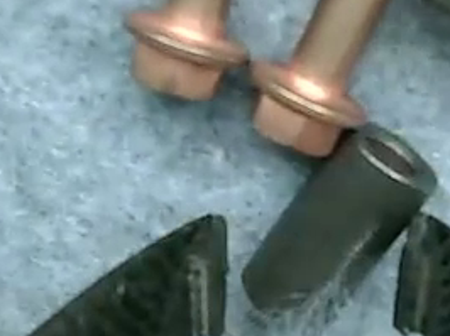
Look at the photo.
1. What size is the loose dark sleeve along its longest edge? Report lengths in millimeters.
35
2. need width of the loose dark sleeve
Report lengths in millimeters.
16
